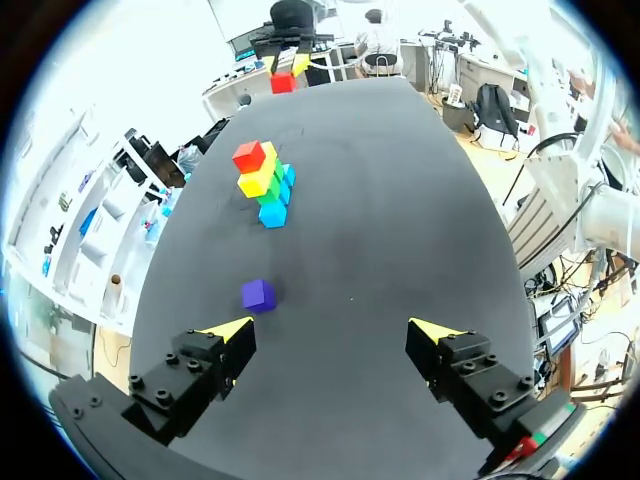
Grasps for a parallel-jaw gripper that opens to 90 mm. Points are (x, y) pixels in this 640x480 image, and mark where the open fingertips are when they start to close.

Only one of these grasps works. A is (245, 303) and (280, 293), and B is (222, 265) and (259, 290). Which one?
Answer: A

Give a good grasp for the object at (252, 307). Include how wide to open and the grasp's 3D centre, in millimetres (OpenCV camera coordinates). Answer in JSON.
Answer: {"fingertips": [[241, 306], [285, 291]], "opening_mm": 65, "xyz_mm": [-85, 69, 250]}

